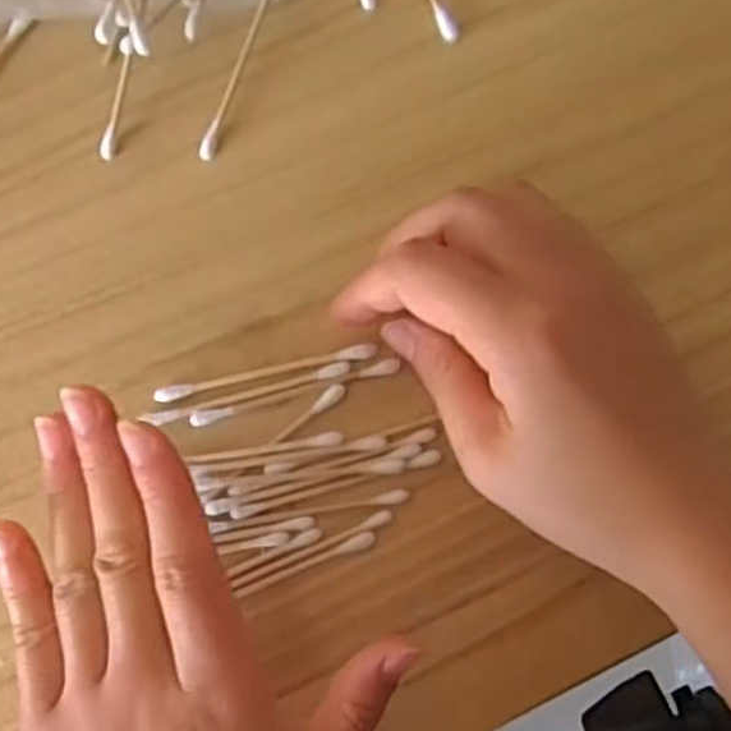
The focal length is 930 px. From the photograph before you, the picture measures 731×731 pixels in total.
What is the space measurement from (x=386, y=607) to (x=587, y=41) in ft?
0.676

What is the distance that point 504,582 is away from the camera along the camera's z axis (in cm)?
30.5

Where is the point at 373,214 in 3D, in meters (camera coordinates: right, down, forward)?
(0.005, -0.051, 0.330)

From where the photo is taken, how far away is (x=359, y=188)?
1.088ft

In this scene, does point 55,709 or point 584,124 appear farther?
point 584,124

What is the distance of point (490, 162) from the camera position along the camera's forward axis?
1.068 ft

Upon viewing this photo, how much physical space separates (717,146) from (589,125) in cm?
4.5

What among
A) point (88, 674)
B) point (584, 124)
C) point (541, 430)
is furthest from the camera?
point (584, 124)

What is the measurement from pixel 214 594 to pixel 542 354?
0.376 feet

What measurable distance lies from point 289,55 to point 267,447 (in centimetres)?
13.4

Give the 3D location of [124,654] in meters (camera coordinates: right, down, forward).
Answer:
(-0.067, 0.082, 0.268)

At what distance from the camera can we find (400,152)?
331 mm

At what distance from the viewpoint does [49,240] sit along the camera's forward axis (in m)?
0.340

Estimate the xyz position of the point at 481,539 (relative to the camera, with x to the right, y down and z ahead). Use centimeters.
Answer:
(3.9, 5.9, 30.9)

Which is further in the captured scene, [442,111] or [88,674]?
[442,111]

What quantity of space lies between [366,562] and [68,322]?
128mm

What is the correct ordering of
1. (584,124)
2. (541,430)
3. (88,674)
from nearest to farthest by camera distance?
(541,430) < (88,674) < (584,124)

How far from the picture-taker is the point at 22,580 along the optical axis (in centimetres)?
28.2

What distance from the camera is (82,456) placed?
280mm

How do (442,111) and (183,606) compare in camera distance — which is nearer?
(183,606)

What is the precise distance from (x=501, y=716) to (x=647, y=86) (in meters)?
0.222

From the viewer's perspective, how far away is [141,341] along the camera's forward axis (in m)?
0.332

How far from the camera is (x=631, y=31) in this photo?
327mm
